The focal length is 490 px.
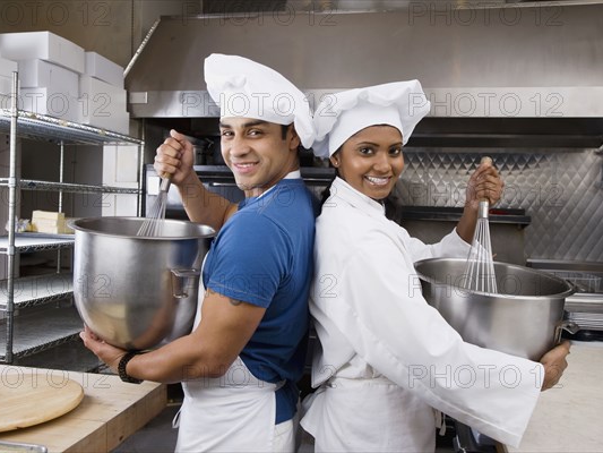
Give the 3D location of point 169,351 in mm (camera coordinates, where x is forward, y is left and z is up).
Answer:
(935, 253, -239)

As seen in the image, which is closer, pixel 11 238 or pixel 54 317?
pixel 11 238

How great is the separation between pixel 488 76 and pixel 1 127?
9.06 feet

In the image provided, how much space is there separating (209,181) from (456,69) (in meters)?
1.56

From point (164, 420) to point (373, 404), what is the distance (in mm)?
2450

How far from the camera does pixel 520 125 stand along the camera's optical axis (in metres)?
3.13

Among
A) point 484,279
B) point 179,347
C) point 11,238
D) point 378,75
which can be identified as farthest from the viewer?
point 378,75

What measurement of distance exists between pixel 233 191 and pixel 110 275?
2.00 meters

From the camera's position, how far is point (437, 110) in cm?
280

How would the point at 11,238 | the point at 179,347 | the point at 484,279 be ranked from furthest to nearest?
the point at 11,238 > the point at 484,279 > the point at 179,347

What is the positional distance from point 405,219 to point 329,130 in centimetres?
226

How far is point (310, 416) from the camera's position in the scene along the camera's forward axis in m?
1.17

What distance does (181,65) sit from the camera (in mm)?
3112

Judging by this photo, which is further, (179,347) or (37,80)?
(37,80)

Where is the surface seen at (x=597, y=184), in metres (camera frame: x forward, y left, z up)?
(3.38, -2.01, 0.29)

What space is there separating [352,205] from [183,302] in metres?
0.42

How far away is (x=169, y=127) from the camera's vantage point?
139 inches

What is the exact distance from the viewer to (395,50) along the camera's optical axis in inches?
116

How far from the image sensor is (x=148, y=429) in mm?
2977

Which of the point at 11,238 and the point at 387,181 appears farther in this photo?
the point at 11,238

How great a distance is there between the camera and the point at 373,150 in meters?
1.08

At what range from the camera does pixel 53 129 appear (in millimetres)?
2666

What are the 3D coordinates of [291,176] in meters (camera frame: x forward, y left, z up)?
(1.16, 0.02, 0.12)
